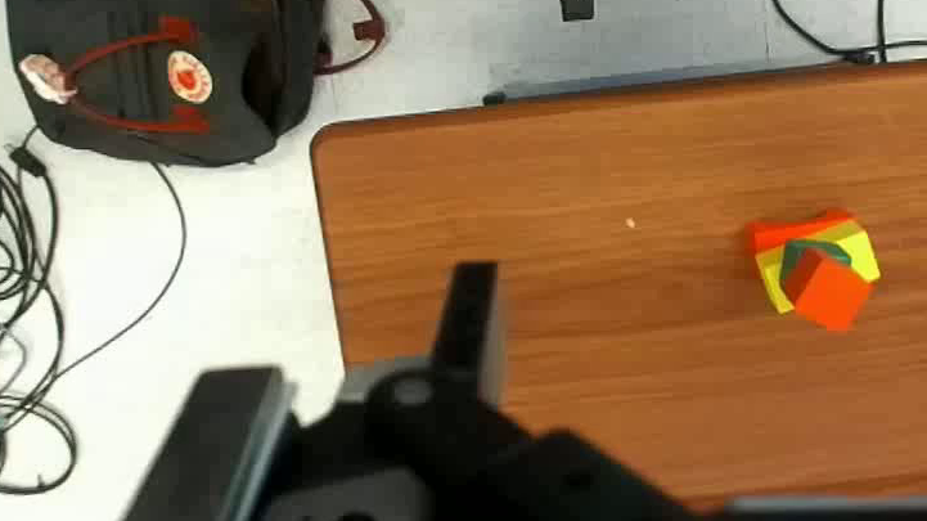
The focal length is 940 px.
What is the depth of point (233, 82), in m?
1.185
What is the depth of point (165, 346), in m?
1.420
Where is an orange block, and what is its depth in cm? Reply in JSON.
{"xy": [826, 287], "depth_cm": 51.7}
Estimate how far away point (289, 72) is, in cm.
125.0
